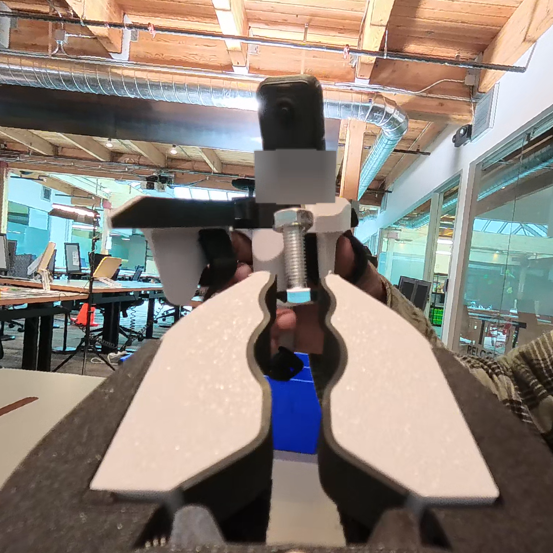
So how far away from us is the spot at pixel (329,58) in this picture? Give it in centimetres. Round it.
Roughly 411 cm
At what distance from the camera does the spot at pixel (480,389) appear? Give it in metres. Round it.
Roughly 0.08 m
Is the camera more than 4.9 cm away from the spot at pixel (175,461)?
Yes
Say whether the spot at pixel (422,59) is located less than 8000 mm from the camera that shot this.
Yes
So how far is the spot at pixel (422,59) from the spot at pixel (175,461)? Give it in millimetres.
Roughly 3961 mm
